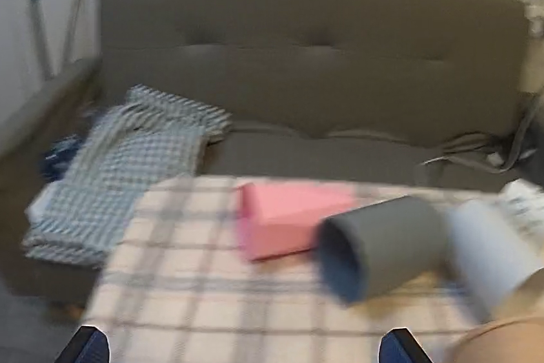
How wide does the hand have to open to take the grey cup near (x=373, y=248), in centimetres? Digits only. 6.6
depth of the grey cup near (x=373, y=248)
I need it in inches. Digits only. 10.6
